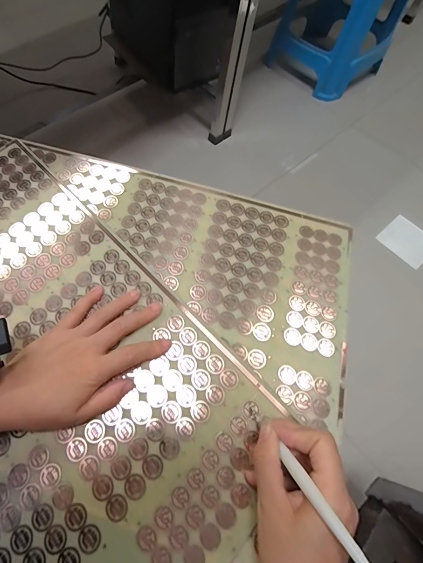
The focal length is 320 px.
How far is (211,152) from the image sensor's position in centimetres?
104.6

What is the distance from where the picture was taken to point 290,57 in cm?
114.5

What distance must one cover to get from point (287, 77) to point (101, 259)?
124.1 centimetres

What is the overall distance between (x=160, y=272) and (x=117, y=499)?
21.0 centimetres

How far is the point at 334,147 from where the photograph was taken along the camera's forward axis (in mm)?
1092

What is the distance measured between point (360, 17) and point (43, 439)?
4.473ft

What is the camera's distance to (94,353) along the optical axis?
1.009ft

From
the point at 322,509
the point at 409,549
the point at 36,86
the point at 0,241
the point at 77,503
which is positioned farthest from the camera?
the point at 36,86

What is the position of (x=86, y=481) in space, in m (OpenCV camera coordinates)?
(-0.112, 0.170, 0.296)

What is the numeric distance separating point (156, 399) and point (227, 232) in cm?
20.5

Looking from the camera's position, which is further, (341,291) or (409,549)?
(409,549)

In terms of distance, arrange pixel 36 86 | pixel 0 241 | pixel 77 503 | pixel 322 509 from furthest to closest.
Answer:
pixel 36 86 → pixel 0 241 → pixel 77 503 → pixel 322 509

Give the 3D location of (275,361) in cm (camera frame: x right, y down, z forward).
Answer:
(6.1, 7.6, 35.8)

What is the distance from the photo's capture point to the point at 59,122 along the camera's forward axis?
2.885ft

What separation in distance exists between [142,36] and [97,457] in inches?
52.07

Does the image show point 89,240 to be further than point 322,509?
Yes

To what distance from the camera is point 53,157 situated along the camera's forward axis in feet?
1.346

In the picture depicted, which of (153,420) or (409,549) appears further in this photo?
(409,549)

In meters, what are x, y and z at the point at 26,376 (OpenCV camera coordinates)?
(-0.166, 0.082, 0.280)

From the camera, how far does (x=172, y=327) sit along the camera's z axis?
0.350 metres

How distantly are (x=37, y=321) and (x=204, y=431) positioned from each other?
0.668 feet

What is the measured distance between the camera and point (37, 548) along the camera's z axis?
0.278 metres

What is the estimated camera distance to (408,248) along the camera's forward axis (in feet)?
3.355
